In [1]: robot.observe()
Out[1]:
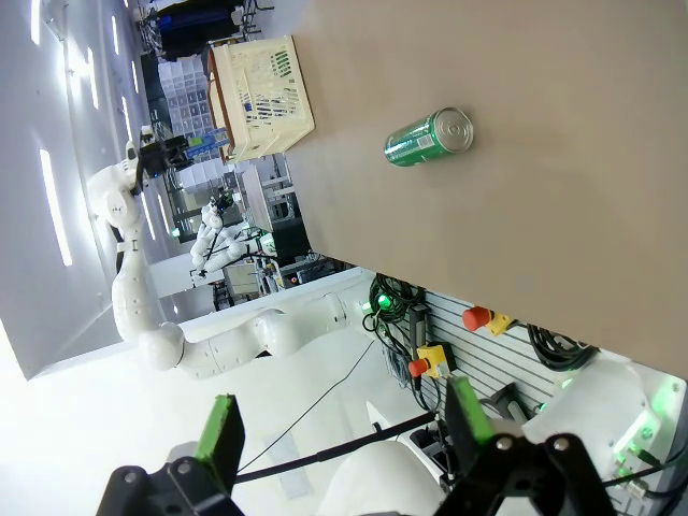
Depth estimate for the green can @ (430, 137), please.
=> 401 millimetres
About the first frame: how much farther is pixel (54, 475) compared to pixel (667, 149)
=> 1416 millimetres
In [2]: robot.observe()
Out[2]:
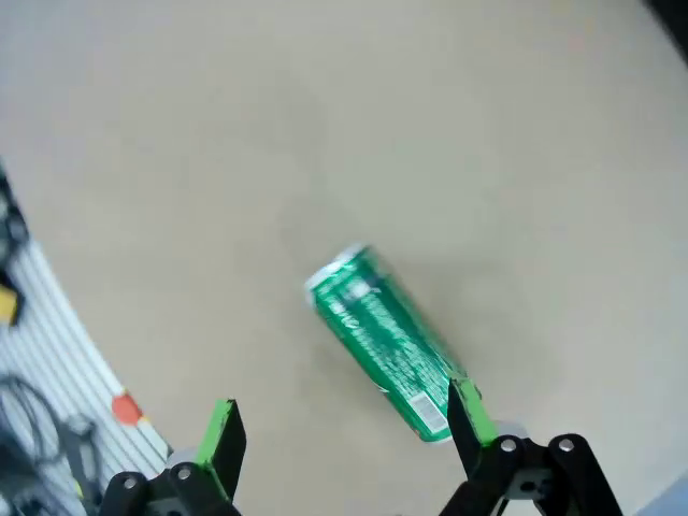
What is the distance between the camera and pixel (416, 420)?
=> 229 millimetres
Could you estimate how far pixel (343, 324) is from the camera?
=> 224 millimetres
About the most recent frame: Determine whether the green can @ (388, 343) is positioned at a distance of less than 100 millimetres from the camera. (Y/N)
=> N
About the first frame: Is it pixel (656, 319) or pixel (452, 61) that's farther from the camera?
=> Pixel (452, 61)
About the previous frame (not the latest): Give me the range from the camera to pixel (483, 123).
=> 384 millimetres
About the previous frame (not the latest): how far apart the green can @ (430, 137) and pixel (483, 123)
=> 61 millimetres
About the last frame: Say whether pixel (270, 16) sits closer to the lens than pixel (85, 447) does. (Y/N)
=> Y
